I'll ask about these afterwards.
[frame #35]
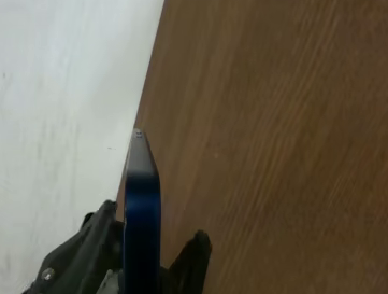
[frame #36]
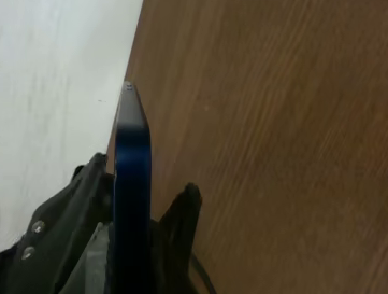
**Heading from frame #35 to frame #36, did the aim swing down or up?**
down

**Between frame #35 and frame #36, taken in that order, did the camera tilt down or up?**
down

